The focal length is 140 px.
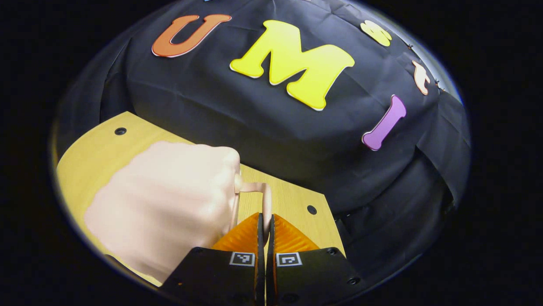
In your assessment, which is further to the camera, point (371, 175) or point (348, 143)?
point (371, 175)

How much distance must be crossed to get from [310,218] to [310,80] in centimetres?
54.2

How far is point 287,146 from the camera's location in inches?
18.92

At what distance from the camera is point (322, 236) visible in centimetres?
40.5

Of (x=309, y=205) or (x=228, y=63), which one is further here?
(x=309, y=205)

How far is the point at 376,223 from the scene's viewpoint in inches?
22.86

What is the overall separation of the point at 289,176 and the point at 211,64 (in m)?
0.565

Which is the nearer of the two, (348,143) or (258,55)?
(258,55)

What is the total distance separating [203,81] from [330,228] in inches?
30.24

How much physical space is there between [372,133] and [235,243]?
57.9cm

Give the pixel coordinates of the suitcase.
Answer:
[164, 203]

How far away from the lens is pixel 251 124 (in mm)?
430

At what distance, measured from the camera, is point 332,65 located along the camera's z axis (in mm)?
325

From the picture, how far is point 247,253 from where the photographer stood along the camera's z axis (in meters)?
0.062

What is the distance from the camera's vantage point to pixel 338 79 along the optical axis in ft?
1.137

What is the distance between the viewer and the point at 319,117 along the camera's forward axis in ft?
1.364

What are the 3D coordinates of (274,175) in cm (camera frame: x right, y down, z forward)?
(1.1, 10.5, 57.1)

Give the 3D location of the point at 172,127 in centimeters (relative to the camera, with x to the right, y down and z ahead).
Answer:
(-37.2, -11.1, 42.0)
